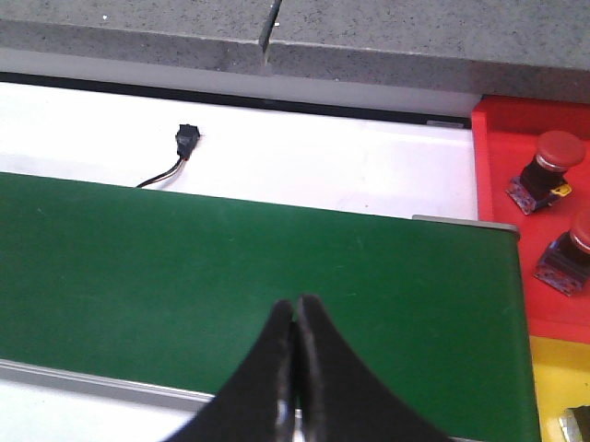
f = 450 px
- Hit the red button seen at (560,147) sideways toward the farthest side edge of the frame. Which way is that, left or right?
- left
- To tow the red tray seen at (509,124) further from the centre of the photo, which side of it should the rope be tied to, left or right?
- right
